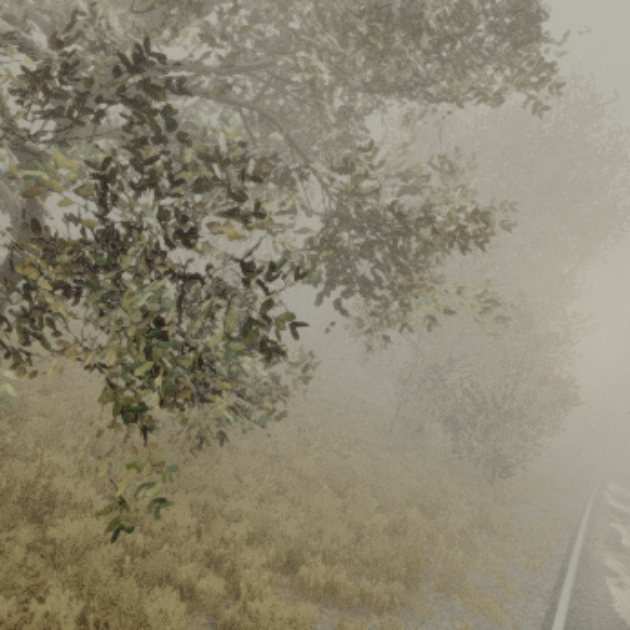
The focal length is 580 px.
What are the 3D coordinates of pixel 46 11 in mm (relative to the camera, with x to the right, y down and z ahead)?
(-4303, -4941, 9248)

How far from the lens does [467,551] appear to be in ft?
44.5

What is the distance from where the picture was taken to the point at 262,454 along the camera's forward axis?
1430 centimetres

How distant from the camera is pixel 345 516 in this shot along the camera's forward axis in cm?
1263

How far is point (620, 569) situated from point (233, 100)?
16071 millimetres

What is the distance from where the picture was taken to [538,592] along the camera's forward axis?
12.6m

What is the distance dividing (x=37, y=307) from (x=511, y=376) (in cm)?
1960

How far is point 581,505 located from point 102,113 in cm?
2800

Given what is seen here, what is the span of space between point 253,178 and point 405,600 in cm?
765

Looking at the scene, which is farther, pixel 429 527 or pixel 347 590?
pixel 429 527

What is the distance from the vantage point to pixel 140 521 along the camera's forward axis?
9.25m

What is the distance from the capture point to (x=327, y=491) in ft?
44.9

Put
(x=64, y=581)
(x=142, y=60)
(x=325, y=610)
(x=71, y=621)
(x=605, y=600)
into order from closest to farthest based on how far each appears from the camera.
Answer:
(x=142, y=60)
(x=71, y=621)
(x=64, y=581)
(x=325, y=610)
(x=605, y=600)

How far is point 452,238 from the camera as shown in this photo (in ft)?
23.5

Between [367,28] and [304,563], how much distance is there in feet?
26.6

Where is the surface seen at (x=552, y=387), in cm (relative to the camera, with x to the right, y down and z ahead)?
(912, 265, 2186)

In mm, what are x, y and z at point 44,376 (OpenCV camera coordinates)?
(-5805, 1213, 13605)

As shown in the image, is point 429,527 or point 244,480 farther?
point 429,527

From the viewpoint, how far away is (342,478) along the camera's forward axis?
14.3 m

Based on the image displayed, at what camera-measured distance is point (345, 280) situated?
10.4 meters

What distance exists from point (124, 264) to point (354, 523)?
870cm

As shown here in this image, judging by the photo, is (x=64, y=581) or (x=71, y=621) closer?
(x=71, y=621)

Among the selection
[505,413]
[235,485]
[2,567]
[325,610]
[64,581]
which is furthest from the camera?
[505,413]
